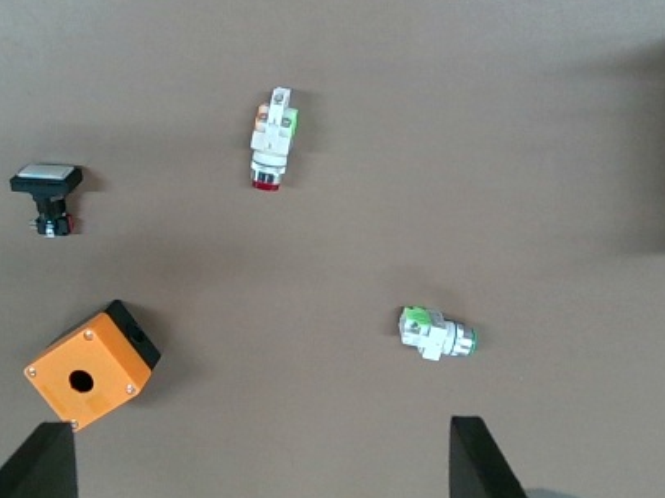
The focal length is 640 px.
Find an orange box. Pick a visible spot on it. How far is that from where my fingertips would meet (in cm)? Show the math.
Where the fingertips would meet: at (266, 433), depth ~ 16.4 cm
Orange box: at (99, 366), depth ~ 53.0 cm
Forward = object depth - fingertip depth = 53.0 - 16.4 = 36.6 cm
Right of the fingertips ~ -16.3 cm
Down from the fingertips ~ 8.2 cm
Total distance = sqrt(forward**2 + right**2 + down**2) = sqrt(36.6**2 + (-16.3)**2 + 8.2**2) = 40.9 cm
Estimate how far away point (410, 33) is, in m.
0.505
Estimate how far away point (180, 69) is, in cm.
52.5
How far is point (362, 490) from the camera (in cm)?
61.2
